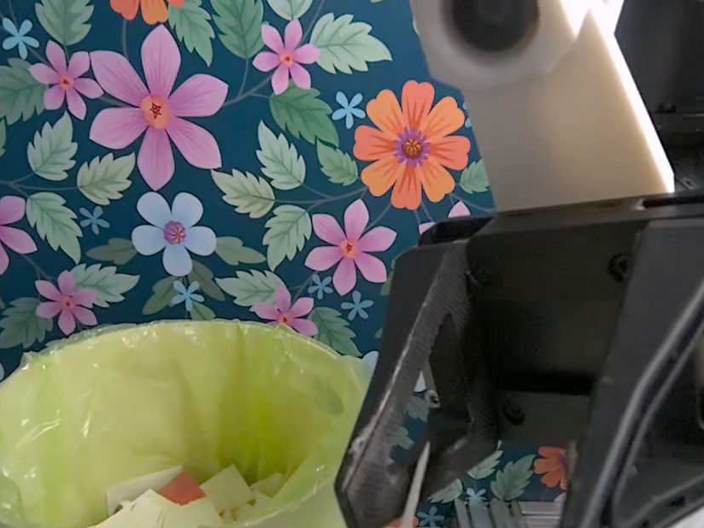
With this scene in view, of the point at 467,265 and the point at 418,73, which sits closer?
the point at 467,265

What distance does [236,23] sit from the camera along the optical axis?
1.911ft

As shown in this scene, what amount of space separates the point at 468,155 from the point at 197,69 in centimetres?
28.1

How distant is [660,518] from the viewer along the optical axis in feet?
0.405

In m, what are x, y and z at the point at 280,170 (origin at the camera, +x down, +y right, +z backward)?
(-0.088, -0.072, -0.623)

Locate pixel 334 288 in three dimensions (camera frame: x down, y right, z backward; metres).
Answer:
(0.029, -0.018, -0.661)

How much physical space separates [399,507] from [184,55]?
53.3 cm

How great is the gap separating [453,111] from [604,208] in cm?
45.6

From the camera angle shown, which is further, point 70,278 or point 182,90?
point 70,278

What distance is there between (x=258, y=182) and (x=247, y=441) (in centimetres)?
25.2

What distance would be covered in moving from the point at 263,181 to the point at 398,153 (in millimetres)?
145

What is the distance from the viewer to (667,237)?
0.134 metres

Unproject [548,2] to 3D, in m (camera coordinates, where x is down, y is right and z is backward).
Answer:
(-0.055, 0.045, -0.134)

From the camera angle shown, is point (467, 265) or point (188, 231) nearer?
point (467, 265)

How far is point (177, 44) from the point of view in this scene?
590 mm

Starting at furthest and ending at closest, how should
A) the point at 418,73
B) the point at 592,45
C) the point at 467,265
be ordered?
the point at 418,73, the point at 467,265, the point at 592,45

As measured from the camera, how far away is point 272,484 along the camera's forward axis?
52.5cm

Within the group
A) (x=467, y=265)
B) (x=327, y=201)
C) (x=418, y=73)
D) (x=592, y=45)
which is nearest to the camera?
(x=592, y=45)

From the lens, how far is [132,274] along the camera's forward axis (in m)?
0.661

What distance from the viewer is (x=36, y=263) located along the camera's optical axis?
0.659 meters

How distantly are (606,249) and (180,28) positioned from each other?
531 mm

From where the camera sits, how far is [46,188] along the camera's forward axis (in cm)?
63.4

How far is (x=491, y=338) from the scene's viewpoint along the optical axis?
0.180m
